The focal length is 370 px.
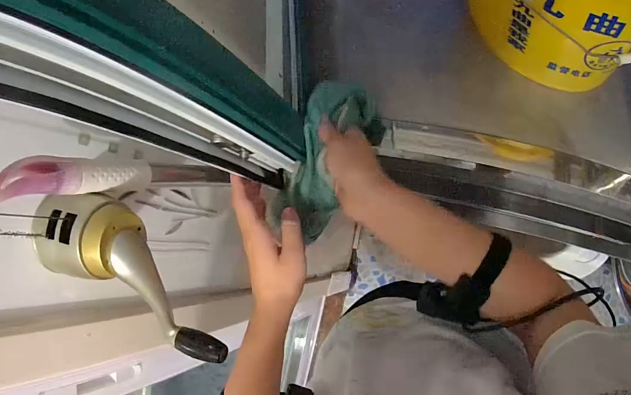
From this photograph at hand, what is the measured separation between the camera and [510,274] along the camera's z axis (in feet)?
0.95

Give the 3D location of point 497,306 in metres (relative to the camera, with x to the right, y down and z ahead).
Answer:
(0.172, 0.092, 0.298)

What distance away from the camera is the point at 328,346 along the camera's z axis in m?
0.47

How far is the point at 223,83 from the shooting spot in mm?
243

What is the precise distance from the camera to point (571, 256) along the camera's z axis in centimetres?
84.0

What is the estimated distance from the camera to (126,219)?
0.26 m

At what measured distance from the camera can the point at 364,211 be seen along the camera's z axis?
1.125ft

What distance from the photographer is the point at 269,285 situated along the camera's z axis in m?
0.33

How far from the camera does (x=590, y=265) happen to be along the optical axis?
86.6cm

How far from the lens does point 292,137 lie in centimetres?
37.2
